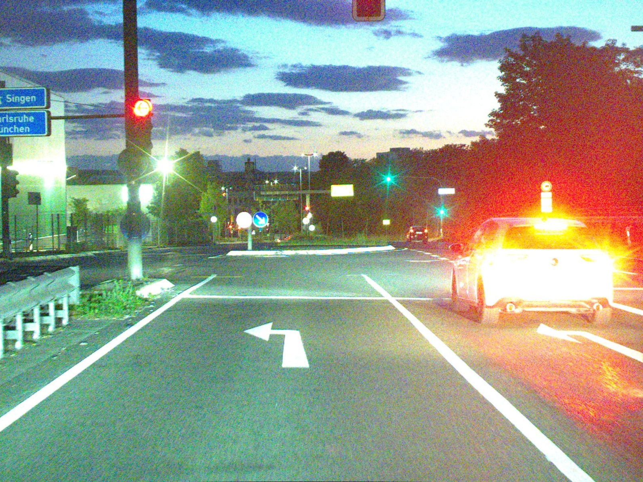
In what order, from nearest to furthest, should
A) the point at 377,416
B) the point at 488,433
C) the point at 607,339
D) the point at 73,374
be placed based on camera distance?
the point at 488,433
the point at 377,416
the point at 73,374
the point at 607,339

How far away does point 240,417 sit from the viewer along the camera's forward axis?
10.1m

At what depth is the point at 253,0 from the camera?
27.3 m

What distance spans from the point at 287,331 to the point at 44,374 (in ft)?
16.5

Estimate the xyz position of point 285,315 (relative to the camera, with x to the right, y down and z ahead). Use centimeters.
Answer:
(-52, 107, 1983)

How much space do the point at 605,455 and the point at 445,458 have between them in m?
1.00

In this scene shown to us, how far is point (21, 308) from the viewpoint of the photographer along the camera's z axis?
44.7 ft

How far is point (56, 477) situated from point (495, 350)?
317 inches

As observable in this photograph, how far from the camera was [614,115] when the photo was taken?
78.3 metres

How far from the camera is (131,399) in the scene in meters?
11.0

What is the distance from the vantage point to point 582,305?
1791cm

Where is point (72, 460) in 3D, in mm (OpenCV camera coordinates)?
(-1517, 1333, 8375)

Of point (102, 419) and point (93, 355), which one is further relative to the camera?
point (93, 355)

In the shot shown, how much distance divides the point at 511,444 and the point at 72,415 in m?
3.27

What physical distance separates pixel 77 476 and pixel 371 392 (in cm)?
421

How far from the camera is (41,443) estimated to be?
29.5 ft

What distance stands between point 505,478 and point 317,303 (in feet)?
49.0

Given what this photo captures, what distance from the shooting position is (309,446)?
29.3ft

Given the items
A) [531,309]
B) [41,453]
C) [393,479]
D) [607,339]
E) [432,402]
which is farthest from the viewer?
[531,309]

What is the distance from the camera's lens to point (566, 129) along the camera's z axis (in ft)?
260

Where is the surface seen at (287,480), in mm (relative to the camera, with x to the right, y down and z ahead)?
(-191, 1350, 7828)

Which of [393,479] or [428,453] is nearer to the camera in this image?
[393,479]

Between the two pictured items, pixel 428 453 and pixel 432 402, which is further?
pixel 432 402
